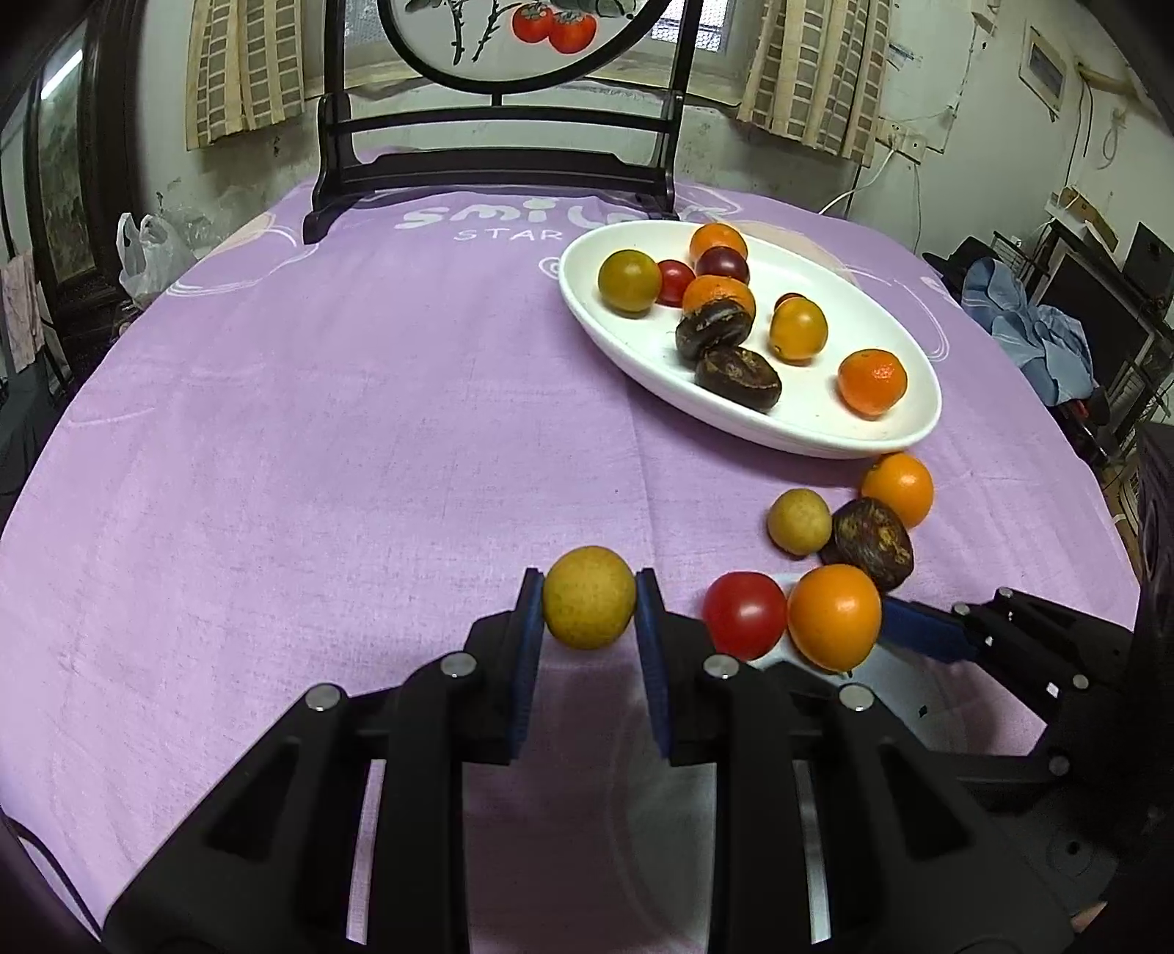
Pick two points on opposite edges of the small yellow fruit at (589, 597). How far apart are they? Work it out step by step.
Real size ≈ 2.7 cm
Edge pixels: (589, 546), (589, 649)
Apparent size = 649 - 546 = 103 px
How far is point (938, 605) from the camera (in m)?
0.159
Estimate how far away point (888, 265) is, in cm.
41.6
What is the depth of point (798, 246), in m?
0.387
